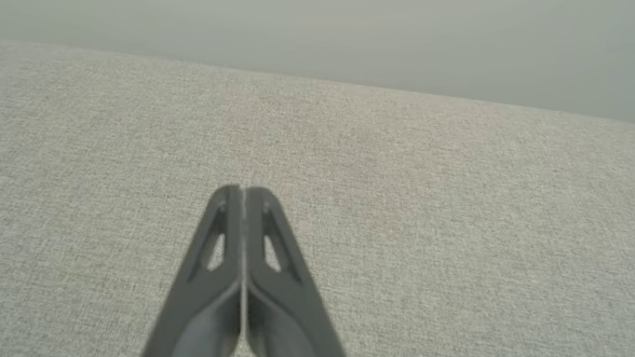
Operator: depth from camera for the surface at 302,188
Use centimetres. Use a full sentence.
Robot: The surface at 302,188 appears at a camera distance of 33.1 cm.
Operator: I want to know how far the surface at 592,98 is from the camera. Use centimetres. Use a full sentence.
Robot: Measured from the camera, the surface at 592,98 is 73.1 cm away.
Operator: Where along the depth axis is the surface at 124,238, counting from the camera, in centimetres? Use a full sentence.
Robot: From the lens, the surface at 124,238 is about 27.1 cm away.
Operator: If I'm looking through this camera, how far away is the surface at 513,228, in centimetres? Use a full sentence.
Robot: The distance from the camera to the surface at 513,228 is 34.3 cm.
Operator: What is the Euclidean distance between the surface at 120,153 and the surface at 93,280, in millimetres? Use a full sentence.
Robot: The surface at 120,153 and the surface at 93,280 are 101 mm apart.
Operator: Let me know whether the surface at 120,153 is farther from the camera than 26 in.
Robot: No
